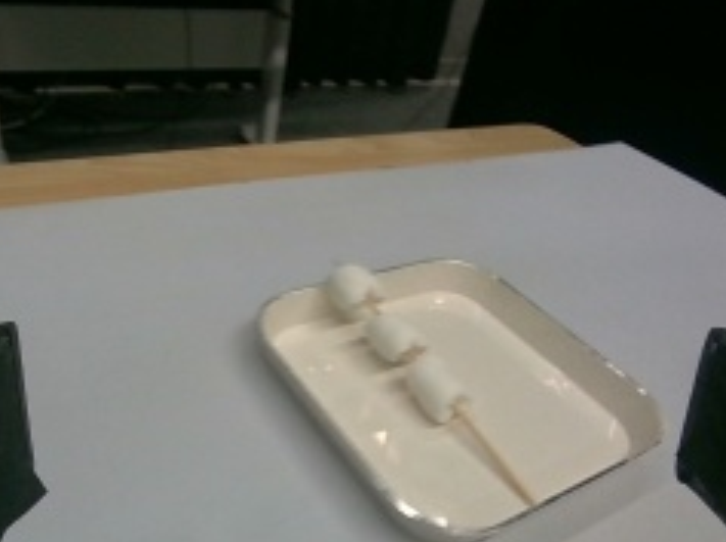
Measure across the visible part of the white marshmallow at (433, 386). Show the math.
Real size ≈ 3.0 cm
Endpoints: (415, 361), (455, 415)
Size in pixels = √((455 - 415)² + (415 - 361)²) = 67 px
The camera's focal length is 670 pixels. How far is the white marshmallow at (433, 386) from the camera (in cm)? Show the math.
Depth = focal length × real size / size in pixels = 670 × 3.0 / 67 = 30.0 cm
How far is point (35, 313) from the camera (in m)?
0.32
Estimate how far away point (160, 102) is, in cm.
213.5
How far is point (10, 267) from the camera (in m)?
0.34
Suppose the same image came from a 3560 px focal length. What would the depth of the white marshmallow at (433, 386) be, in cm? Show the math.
Depth = focal length × real size / size in pixels = 3560 × 3.0 / 67 = 159.4 cm
